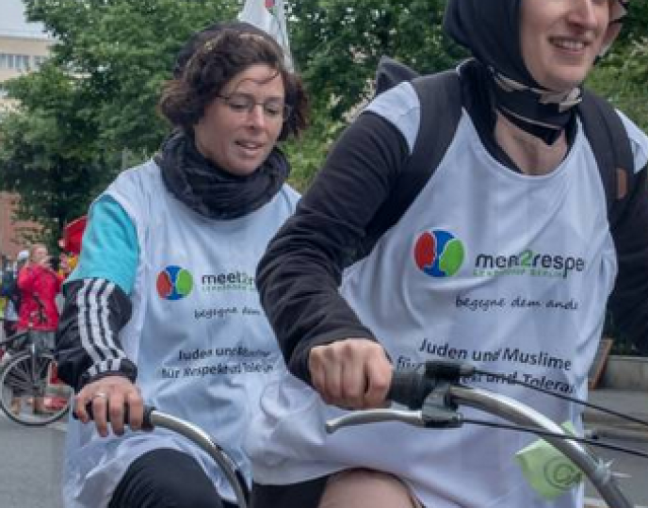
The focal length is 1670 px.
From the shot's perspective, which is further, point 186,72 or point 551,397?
point 186,72

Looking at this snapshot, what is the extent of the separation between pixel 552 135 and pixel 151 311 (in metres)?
1.47

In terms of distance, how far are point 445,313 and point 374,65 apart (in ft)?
58.7

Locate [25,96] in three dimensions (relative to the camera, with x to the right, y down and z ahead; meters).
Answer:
(-7.05, -3.72, 39.56)

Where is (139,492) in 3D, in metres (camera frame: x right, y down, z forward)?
(-0.38, 0.49, 3.44)

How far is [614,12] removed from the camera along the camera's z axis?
2.56m

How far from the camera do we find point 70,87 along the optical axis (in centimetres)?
3784

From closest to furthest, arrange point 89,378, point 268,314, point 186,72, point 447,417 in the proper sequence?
1. point 447,417
2. point 268,314
3. point 89,378
4. point 186,72

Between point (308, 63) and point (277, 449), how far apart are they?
1838 centimetres

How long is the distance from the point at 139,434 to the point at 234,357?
30cm

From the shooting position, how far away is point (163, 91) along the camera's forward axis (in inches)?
162

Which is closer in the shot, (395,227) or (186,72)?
(395,227)

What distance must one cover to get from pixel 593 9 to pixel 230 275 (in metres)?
1.54

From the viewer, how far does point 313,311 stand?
2151 mm

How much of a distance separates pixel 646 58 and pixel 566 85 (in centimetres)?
1431

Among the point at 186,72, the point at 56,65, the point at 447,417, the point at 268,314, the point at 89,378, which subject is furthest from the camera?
the point at 56,65

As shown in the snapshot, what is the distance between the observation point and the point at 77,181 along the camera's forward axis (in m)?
42.4

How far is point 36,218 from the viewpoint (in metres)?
47.0

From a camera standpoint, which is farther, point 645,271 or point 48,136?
point 48,136

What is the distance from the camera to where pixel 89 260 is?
11.9 ft

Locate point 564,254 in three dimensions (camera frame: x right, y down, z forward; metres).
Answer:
(0.35, 0.00, 2.42)

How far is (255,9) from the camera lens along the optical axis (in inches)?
233

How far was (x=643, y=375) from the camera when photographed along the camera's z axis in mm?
24640
